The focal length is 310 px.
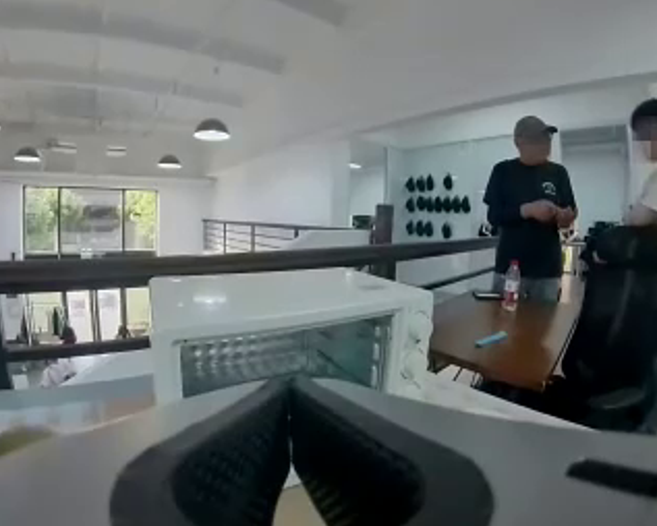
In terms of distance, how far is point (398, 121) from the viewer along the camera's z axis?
303.9cm

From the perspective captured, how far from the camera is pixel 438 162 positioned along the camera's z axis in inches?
182.34

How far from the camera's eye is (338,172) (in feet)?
14.202

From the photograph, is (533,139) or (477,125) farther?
(477,125)

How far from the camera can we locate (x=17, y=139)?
13.311 feet

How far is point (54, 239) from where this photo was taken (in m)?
4.915

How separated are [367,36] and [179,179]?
457.5 cm

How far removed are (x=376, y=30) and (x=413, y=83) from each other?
910mm

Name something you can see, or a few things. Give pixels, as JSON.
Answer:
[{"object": "toaster oven", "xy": [276, 334]}]

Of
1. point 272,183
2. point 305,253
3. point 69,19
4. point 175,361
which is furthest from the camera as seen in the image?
point 272,183

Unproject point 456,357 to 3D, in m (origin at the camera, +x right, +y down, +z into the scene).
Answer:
(0.392, 0.290, 0.939)

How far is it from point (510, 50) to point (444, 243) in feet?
6.067

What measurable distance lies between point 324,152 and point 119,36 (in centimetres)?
321.2

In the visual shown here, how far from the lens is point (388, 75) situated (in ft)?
9.855

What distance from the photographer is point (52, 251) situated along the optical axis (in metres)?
4.947

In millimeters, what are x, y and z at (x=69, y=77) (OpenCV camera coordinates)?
(-3976, -2815, 3318)

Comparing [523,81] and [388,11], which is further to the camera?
[388,11]

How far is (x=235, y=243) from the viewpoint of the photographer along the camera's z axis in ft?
18.975
